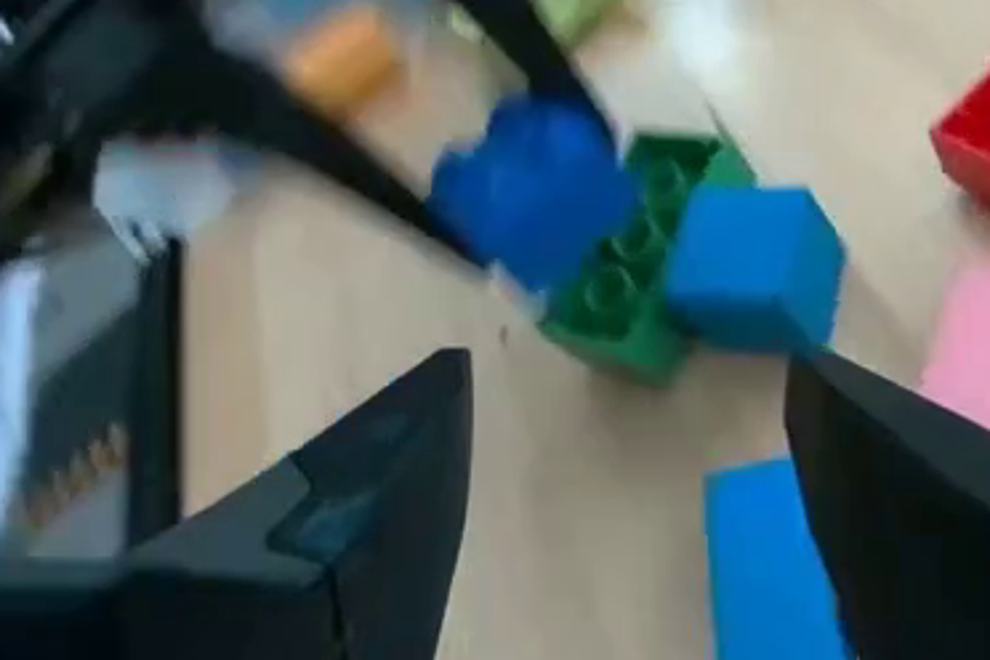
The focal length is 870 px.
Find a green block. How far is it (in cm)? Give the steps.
Location: (634, 270)
Opposite edges: (599, 365), (715, 134)
Apparent size = √((715 − 599)² + (365 − 134)²) = 258 px
Actual size ≈ 6.7 cm
Distance from the camera = focal length × actual size / apparent size = 870 × 6.7 / 258 = 22.6 cm
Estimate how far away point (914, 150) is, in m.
0.216
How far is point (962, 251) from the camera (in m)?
0.195
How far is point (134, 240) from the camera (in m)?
0.430
